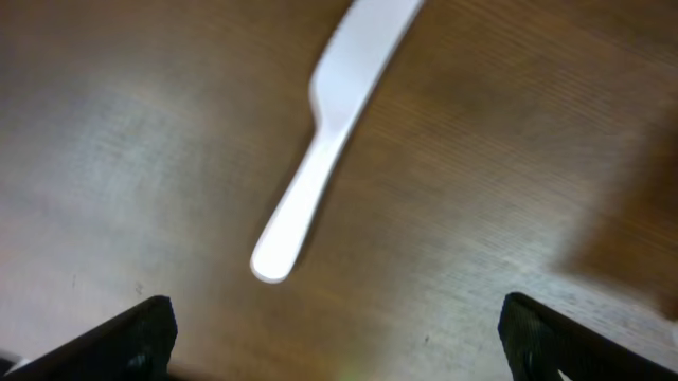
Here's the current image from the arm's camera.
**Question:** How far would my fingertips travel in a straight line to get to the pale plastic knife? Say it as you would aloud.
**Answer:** ten centimetres

